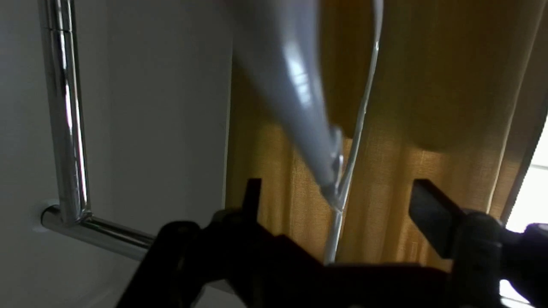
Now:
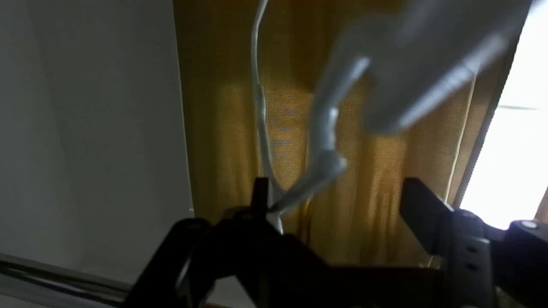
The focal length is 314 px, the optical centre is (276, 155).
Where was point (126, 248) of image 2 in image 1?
hidden
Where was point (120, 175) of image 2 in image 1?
[158, 199]
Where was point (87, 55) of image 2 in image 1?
[148, 89]
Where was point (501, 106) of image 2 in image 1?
[534, 165]
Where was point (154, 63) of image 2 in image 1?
[206, 101]
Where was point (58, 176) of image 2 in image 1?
[103, 195]
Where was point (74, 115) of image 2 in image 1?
[128, 140]
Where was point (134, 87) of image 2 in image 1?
[185, 120]
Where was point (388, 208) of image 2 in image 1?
[416, 257]
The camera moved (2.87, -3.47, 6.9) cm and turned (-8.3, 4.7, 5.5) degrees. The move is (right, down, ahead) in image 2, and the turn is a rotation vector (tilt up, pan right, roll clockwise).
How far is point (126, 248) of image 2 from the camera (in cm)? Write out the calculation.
Match in image 1: hidden, so can't triangulate
Estimated depth: about 166.1 cm
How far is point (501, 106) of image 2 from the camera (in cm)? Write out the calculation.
Match in image 1: (534, 165)
Lens distortion: small
Without the rotation = (534, 165) rotated by (8.3, -4.7, -5.5) degrees = (494, 98)
Parallax in y = 98 - 106 = -8 px, too small to triangulate
Estimated depth: about 88.2 cm
